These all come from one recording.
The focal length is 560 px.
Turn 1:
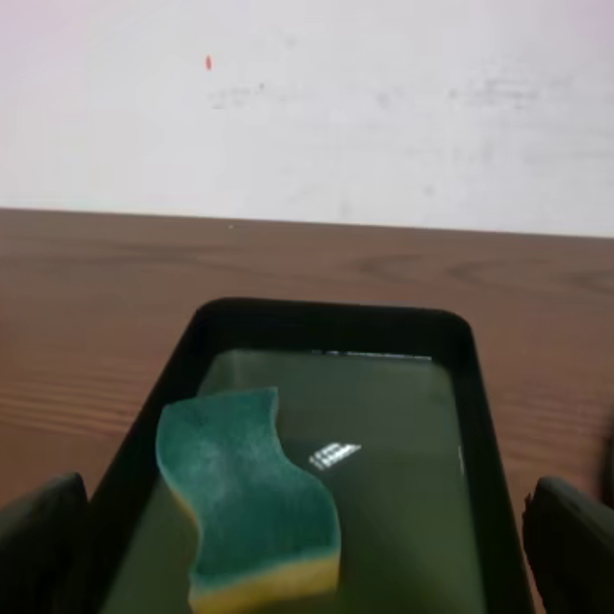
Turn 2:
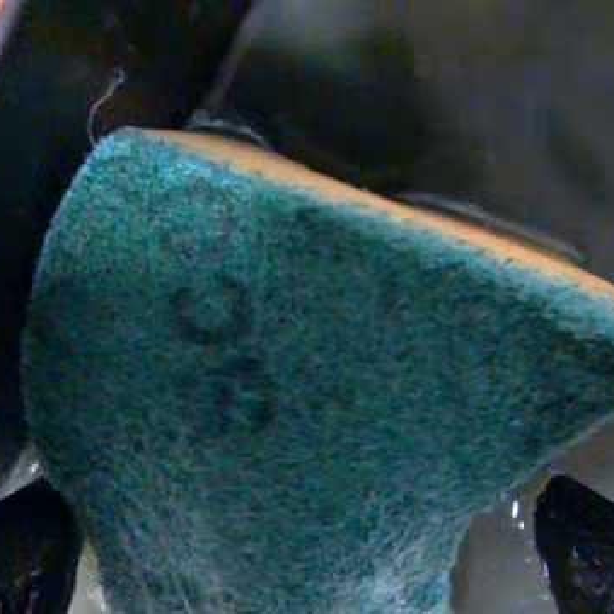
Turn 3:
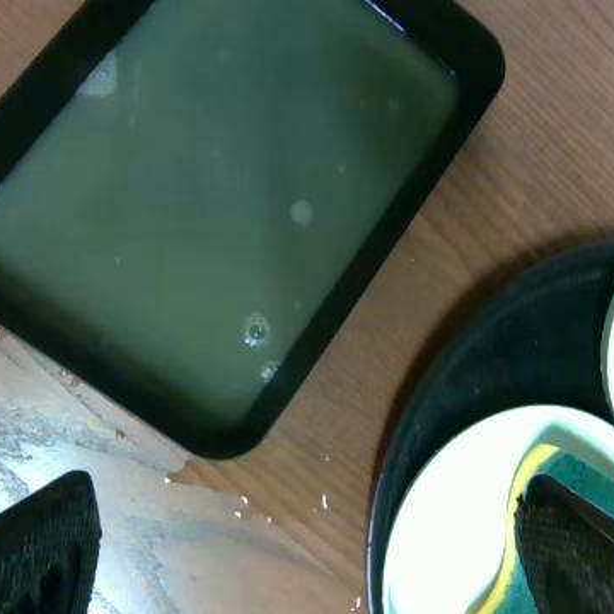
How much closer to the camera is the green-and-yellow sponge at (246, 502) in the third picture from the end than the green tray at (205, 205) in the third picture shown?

42 mm

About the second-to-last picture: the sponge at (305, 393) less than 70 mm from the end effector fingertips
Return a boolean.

true

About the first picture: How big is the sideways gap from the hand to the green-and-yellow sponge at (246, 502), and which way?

left by 28 mm

